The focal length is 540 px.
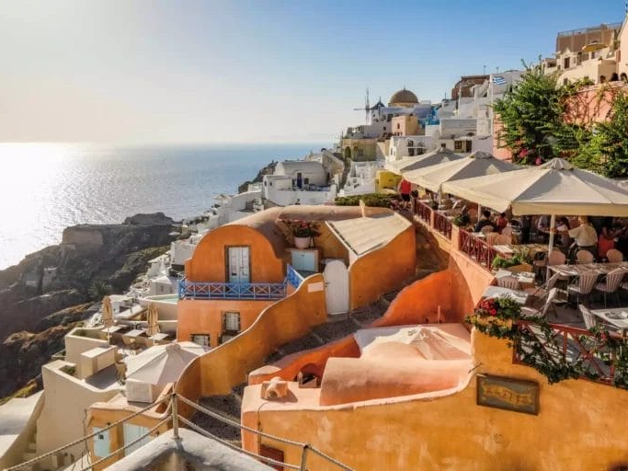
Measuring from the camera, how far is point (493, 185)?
11.6 metres

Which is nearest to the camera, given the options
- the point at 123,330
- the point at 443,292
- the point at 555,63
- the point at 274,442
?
the point at 274,442

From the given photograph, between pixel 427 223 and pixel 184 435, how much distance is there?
13870mm

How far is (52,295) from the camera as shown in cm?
5775

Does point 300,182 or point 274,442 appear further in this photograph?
point 300,182

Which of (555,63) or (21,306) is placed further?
(21,306)

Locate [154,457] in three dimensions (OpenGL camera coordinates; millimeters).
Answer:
(-1323, -1849, -4541)

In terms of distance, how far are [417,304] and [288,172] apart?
158 ft

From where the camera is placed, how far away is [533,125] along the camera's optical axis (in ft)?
67.5

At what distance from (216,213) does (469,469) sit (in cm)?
4619

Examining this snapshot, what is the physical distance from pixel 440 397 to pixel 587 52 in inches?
1399

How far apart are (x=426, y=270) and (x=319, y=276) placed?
3637 millimetres

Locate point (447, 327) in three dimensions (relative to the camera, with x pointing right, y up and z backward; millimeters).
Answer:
(3322, -2301, -13385)

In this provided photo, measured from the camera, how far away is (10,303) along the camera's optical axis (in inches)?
2336

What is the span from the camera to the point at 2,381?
43546 millimetres

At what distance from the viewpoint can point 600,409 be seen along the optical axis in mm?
7547

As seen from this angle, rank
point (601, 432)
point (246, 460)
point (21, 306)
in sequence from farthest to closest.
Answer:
point (21, 306) → point (601, 432) → point (246, 460)

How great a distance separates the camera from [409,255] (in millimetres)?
17486

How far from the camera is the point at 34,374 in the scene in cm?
4189

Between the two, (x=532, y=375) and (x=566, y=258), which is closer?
(x=532, y=375)

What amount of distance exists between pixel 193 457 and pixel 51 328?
47331mm

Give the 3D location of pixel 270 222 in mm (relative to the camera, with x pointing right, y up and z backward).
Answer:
(-1653, 512, -20801)

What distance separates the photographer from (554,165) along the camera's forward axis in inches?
451
